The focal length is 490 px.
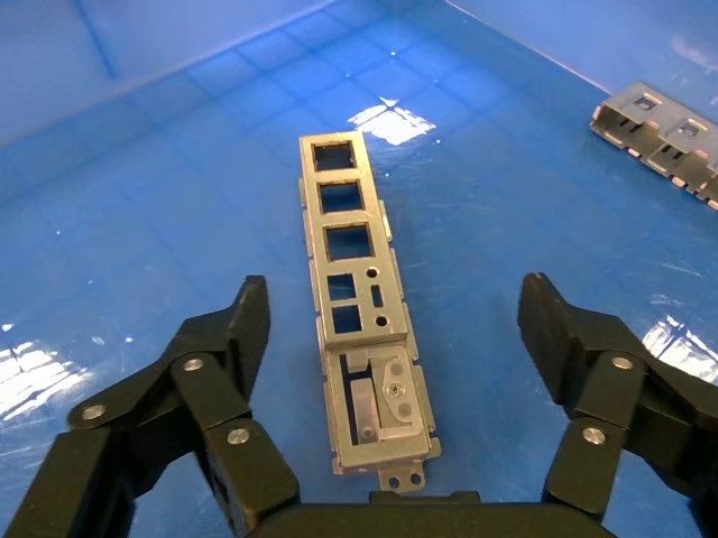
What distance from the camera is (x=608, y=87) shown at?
10.22 inches

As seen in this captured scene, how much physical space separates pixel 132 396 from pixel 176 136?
0.16 metres

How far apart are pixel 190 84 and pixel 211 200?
0.08 meters

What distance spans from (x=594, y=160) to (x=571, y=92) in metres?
0.05

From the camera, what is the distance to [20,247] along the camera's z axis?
19.7cm

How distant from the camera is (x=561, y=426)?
0.16 metres

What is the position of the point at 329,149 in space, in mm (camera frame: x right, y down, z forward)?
(-12, -47, 195)

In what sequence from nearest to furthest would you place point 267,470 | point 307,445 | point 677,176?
point 267,470, point 307,445, point 677,176

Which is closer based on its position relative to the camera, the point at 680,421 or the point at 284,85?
the point at 680,421

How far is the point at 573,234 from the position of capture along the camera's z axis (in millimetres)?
208

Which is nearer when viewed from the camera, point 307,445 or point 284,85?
point 307,445

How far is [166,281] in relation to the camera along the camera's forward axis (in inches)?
7.48

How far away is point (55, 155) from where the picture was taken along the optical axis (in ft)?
0.74

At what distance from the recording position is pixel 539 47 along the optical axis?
278 mm

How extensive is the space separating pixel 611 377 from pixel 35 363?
181 millimetres

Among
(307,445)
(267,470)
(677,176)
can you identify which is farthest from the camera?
(677,176)

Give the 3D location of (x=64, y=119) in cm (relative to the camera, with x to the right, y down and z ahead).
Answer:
(-14.3, -7.3, 23.8)

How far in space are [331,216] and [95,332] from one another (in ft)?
0.31

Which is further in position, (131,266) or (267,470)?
(131,266)

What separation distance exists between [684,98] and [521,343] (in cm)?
15.8

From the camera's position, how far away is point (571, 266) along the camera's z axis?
0.654 feet

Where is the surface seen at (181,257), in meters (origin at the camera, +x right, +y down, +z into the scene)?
(-0.071, -0.005, 0.197)

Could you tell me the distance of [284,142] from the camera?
23.3 centimetres
